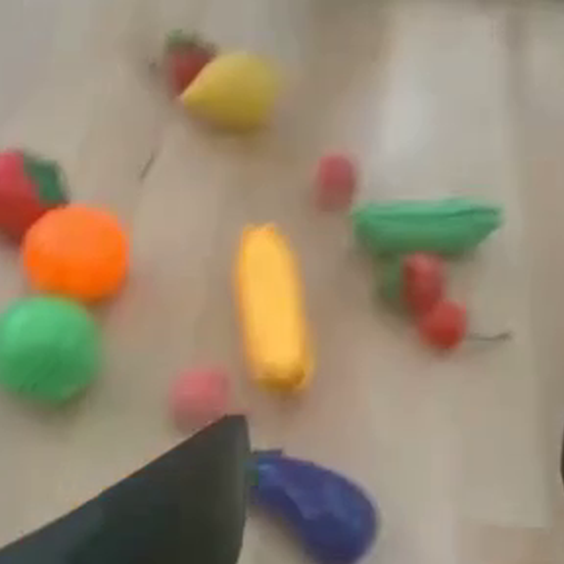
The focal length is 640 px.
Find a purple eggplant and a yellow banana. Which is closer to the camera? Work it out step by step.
Purple eggplant: pixel (304, 492), depth: about 27.8 cm
Yellow banana: pixel (273, 331), depth: about 31.3 cm
Depths: 27.8 < 31.3
Answer: purple eggplant
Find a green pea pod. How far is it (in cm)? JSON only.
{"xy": [447, 226], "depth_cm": 36.9}
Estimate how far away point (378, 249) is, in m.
0.363
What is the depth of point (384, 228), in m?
0.358
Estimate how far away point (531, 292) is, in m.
0.387
